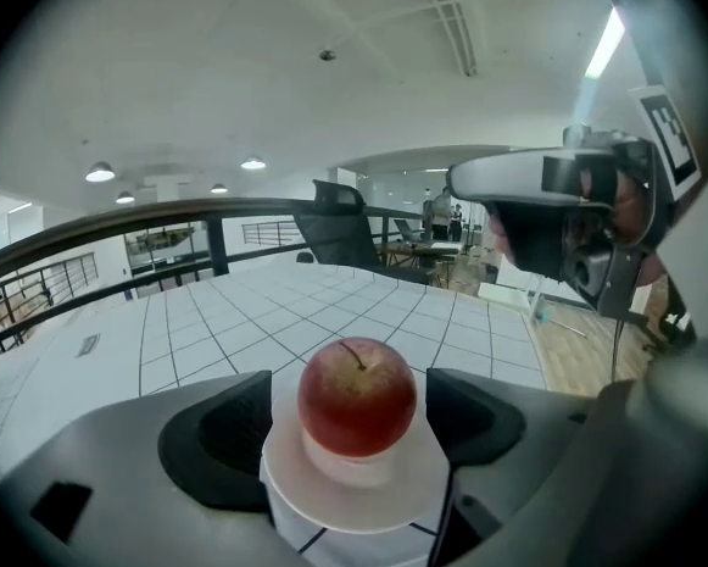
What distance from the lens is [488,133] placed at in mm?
1850

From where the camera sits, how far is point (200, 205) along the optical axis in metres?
0.495

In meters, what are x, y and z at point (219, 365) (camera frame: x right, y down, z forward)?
(-0.163, 0.100, 0.185)

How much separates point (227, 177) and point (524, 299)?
713.0cm

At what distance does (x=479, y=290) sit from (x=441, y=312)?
1.321 meters

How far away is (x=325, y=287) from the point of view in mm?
437

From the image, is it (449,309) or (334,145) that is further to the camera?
(334,145)

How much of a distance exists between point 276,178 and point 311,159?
4.647 ft

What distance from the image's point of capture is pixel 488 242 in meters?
3.309

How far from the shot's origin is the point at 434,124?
7.184 feet

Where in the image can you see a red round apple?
[355,396]

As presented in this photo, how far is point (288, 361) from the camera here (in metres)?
0.203

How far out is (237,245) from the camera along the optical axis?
6.099 m

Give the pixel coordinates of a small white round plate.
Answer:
(364, 499)

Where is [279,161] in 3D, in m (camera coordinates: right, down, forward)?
(-1.895, -3.111, 4.002)

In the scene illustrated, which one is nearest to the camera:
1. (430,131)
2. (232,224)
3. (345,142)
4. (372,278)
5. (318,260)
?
(372,278)

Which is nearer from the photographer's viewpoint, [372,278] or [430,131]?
[372,278]

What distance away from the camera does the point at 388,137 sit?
2631 millimetres

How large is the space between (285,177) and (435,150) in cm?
359.0
